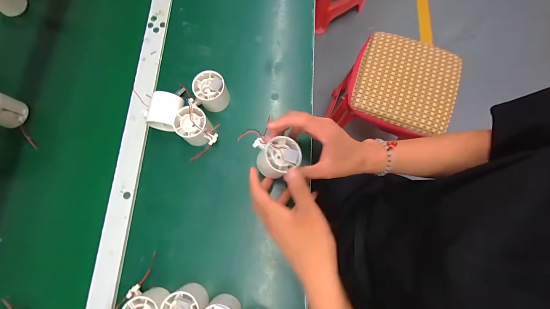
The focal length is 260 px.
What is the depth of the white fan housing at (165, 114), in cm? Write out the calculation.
Edges: (169, 92), (158, 129)
True span ≈ 6.9 cm
Span in the image = √((169 - 158)² + (129 - 92)²) = 39 px
Depth = focal length × true span / span in the image = 260 × 6.9 / 39 = 46.0 cm
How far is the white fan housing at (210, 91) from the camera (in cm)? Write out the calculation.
Edges: (210, 70), (210, 112)
True span ≈ 7.4 cm
Span in the image = 112 - 70 = 42 px
Depth = focal length × true span / span in the image = 260 × 7.4 / 42 = 45.8 cm
